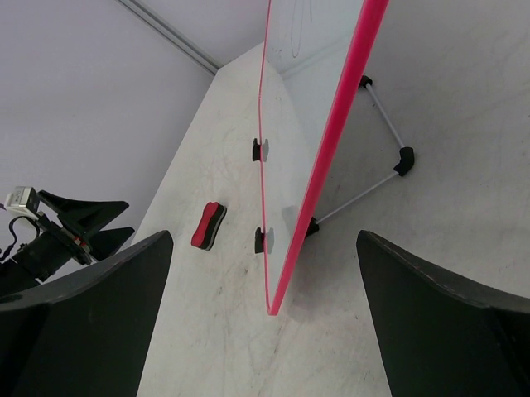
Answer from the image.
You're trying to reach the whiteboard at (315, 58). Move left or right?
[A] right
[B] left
A
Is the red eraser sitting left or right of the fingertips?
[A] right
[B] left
B
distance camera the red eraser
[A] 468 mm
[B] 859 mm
A
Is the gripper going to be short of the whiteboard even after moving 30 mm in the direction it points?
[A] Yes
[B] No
A
